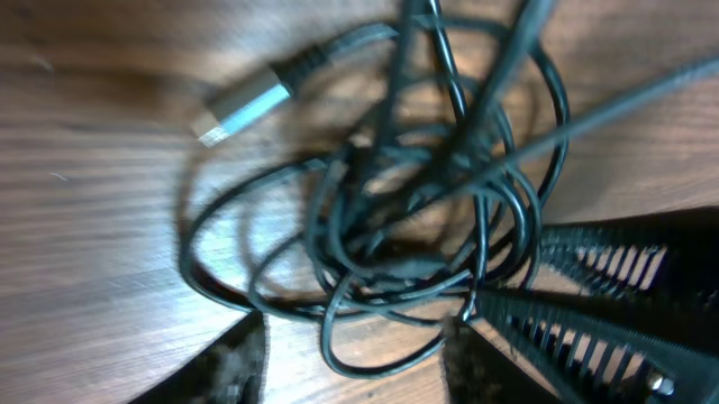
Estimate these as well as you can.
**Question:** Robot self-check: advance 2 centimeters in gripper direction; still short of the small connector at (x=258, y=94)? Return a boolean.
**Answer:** true

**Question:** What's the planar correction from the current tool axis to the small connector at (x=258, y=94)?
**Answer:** The alignment correction needed for the small connector at (x=258, y=94) in gripper coordinates is 2.8 centimeters left and 5.4 centimeters up.

